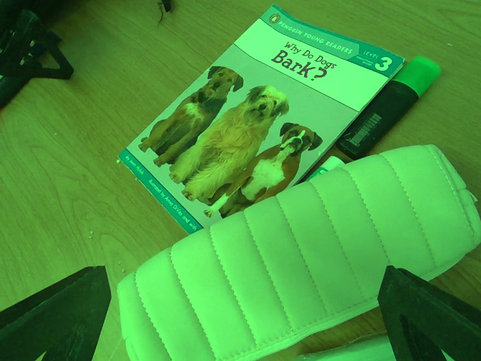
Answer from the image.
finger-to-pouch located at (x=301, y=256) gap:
8.6 centimetres.
